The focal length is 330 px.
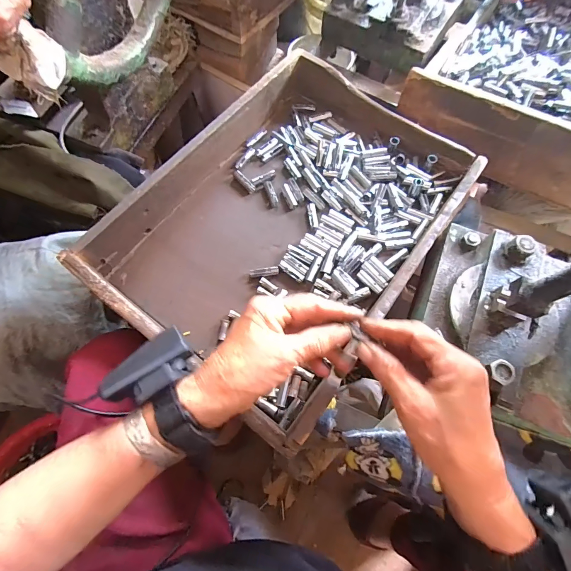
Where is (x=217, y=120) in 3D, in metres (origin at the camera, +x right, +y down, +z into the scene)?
(-0.089, -0.216, 0.427)

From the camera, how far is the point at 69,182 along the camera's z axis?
19.43 inches

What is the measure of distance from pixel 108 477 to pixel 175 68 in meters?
0.701

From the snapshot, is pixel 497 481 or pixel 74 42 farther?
pixel 74 42

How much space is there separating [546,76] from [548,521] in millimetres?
600

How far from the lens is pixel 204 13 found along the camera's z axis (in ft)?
2.094

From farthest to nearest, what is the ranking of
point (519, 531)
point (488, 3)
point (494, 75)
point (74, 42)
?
point (488, 3)
point (494, 75)
point (74, 42)
point (519, 531)

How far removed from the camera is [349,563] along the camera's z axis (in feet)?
2.208

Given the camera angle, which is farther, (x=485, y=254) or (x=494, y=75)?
(x=494, y=75)

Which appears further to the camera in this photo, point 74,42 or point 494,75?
point 494,75

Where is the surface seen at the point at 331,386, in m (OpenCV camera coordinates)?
(0.044, 0.098, 0.316)

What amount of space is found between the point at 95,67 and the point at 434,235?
46.3 centimetres

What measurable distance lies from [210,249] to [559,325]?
430mm

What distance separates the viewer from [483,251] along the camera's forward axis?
16.06 inches

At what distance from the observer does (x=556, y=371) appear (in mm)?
358

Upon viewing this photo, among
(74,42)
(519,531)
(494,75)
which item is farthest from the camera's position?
(494,75)

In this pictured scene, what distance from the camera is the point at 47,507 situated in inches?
8.88

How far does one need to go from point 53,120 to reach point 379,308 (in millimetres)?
583

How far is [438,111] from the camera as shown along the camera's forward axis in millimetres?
505

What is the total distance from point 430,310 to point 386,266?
0.252 feet

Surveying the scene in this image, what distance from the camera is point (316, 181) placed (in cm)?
47.2

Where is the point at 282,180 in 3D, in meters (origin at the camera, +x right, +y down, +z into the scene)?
(-0.005, -0.152, 0.473)

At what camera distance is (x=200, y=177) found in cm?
46.2
